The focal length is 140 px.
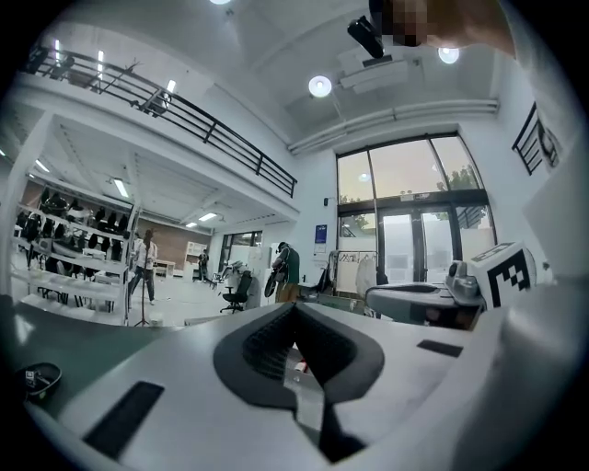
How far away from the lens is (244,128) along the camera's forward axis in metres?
2.769

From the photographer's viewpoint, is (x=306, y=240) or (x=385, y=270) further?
(x=306, y=240)

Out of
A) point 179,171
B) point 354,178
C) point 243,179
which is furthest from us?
point 354,178

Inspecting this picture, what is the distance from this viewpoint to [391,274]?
2.412 metres

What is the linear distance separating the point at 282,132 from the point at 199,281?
702.0cm

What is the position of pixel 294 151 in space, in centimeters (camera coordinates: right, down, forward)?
(6.4, -271.4, 410.0)

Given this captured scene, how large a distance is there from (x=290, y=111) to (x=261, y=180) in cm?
280.1

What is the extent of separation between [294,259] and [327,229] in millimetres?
1129

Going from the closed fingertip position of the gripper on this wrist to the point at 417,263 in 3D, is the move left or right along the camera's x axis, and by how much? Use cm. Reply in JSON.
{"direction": "right", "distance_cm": 241.4}

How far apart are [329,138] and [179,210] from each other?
5462 mm

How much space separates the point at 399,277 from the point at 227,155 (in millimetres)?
4167

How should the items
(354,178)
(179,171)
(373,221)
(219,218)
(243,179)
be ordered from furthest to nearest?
(219,218), (354,178), (373,221), (243,179), (179,171)

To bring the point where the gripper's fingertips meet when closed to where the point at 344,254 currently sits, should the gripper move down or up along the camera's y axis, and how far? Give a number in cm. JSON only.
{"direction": "down", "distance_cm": 35.8}

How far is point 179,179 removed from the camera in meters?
2.382

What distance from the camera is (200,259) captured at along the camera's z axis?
5.902 meters

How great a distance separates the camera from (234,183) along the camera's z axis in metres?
2.345

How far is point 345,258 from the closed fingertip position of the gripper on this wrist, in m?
2.981

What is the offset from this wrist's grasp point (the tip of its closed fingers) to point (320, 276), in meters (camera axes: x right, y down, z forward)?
(0.608, 0.867, 2.880)

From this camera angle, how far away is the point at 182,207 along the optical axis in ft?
12.654

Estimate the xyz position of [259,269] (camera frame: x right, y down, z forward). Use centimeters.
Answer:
(-87.4, 92.7, 357.5)

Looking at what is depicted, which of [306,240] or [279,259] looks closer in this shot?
[279,259]

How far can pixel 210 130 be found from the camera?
2.004 meters

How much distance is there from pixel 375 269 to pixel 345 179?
247.0cm

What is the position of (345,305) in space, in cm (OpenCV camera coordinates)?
(90.9, 122.7, 217.3)

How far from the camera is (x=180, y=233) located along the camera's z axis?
5471 millimetres

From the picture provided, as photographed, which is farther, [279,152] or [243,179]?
[279,152]

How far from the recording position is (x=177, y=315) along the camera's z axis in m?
2.206
